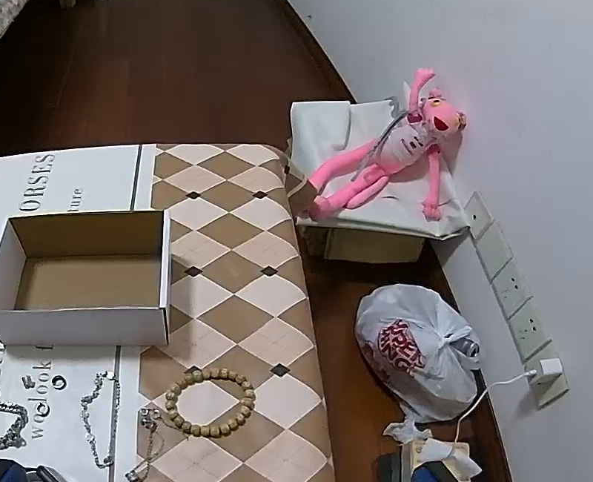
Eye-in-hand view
[request] Determine whether the spot at 79,383 or the spot at 83,64 is closer to the camera.
A) the spot at 79,383 B) the spot at 83,64
[reply] A)
[request] Determine whether the spot at 535,279 or the spot at 121,351 is closer to the camera.
A) the spot at 121,351 B) the spot at 535,279
[reply] A)
[request] Determine whether the spot at 24,232 or the spot at 301,73 is closer to the camera.
A) the spot at 301,73 B) the spot at 24,232
[reply] B)
